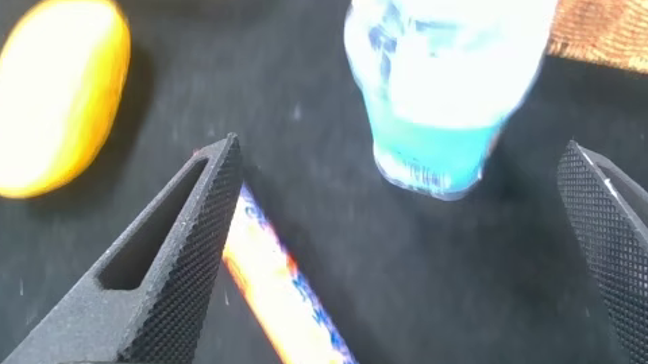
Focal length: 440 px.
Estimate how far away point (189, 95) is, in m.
0.270
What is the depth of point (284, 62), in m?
0.267
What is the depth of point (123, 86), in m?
0.266
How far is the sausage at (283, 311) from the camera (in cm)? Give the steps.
Physical size ≈ 2.9 cm
Endpoints: (260, 326), (313, 293)
Size in the image = √((313 − 260)² + (326 − 293)²) = 62 px
Depth = focal length × physical size ÷ size in the image = 440 × 2.9 ÷ 62 = 20.6 cm
